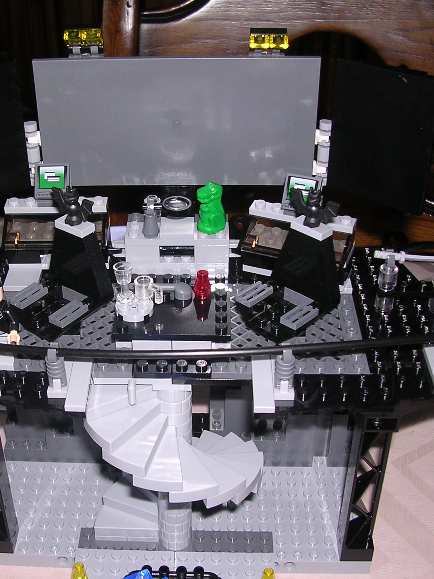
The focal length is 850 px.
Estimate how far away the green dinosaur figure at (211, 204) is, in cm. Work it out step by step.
Opposite edges: (210, 182), (211, 234)
Real size ≈ 2.4 cm
Apparent size = √((211 - 210)² + (234 - 182)²) = 52 px
Depth = focal length · real size / apparent size = 850 · 2.4 / 52 = 39.2 cm
